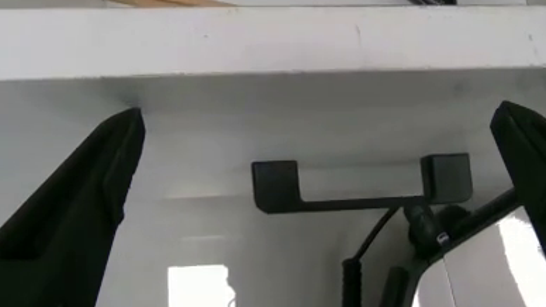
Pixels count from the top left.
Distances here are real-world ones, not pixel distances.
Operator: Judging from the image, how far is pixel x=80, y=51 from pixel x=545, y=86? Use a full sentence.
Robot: The Euclidean distance from pixel x=80, y=51 to pixel x=545, y=86 measures 12.9 centimetres.
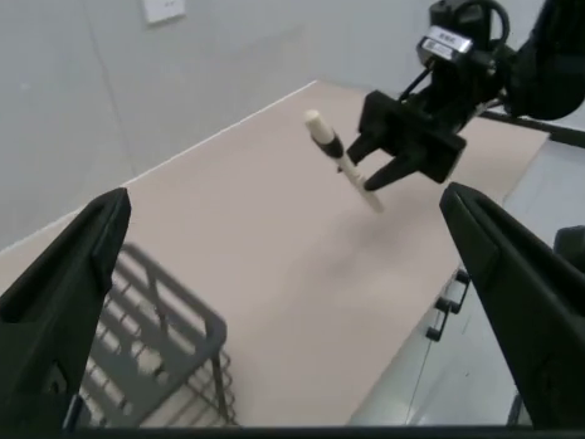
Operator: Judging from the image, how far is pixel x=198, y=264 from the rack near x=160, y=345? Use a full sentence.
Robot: The Euclidean distance from pixel x=198, y=264 to the rack near x=160, y=345 measures 33.2 centimetres.
